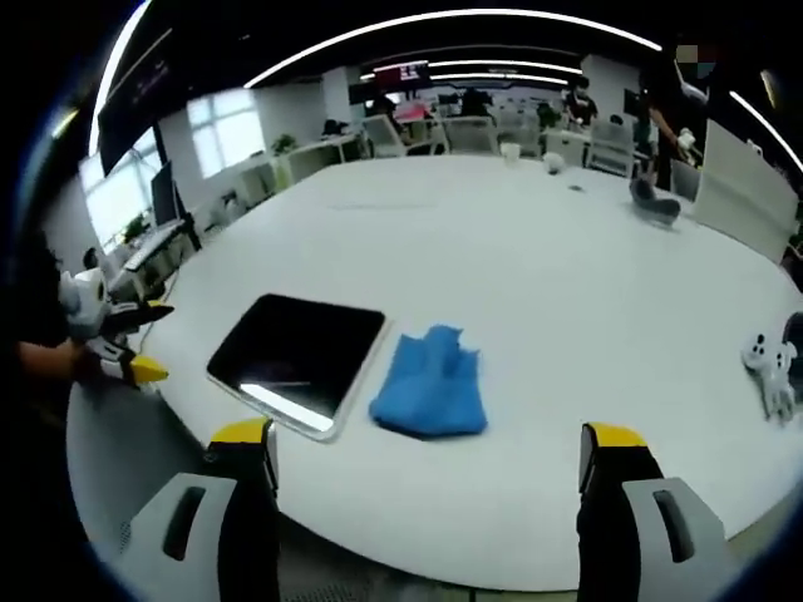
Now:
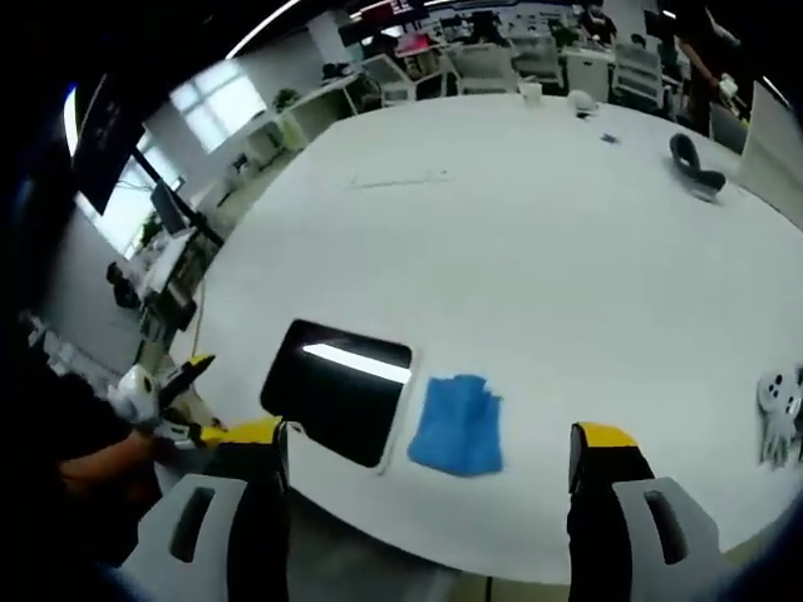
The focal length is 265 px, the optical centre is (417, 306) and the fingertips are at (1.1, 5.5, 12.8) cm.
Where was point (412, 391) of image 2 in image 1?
[378, 352]
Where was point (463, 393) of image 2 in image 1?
[437, 344]
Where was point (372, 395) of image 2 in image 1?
[333, 355]
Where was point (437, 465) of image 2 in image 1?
[403, 426]
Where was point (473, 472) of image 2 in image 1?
[451, 430]
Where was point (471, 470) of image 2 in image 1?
[448, 428]
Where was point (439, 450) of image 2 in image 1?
[408, 407]
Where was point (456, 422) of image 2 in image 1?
[429, 374]
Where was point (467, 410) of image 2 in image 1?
[441, 362]
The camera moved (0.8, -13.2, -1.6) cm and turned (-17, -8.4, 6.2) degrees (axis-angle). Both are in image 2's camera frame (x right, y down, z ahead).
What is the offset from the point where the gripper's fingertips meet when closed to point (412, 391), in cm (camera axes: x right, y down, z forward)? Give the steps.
Same point in image 1: (378, 352)
Lens distortion: small
Corrected for the turn = (378, 352) rotated by (17, 8.4, -6.2) degrees = (418, 274)
Shift in y = 274 - 391 = -117 px
Pixels from centre = 274 - 306 = -32 px
Depth = (focal length × move down - pixels from centre × move ahead) / shift = (265 × (-13.2) - (-32) × (-1.6)) / (-117) = (-3498 - 51.2) / (-117) = -3549.2 / (-117) = 30.3 cm
Right of the camera ≈ -0.6 cm
Down from the camera ≈ 10.2 cm
Offset = (right, down, depth) - fingertips = (-0.6, 10.2, 30.3) - (1.1, 5.5, 12.8) = (-1.7, 4.7, 17.5) cm
Would closing now pinch that exact spot? no
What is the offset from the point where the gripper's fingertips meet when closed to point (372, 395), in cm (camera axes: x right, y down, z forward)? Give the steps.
Same point in image 1: (333, 355)
Lens distortion: small
Corrected for the turn = (333, 355) rotated by (17, 8.4, -6.2) degrees = (376, 282)
Shift in y = 282 - 395 = -113 px
Pixels from centre = 282 - 306 = -24 px
Depth = (focal length × move down - pixels from centre × move ahead) / shift = (265 × (-13.2) - (-24) × (-1.6)) / (-113) = (-3498 - 38.4) / (-113) = -3536.4 / (-113) = 31.3 cm
Right of the camera ≈ -5.6 cm
Down from the camera ≈ 11.1 cm
Offset = (right, down, depth) - fingertips = (-5.6, 11.1, 31.3) - (1.1, 5.5, 12.8) = (-6.7, 5.6, 18.5) cm
Would closing now pinch that exact spot? no
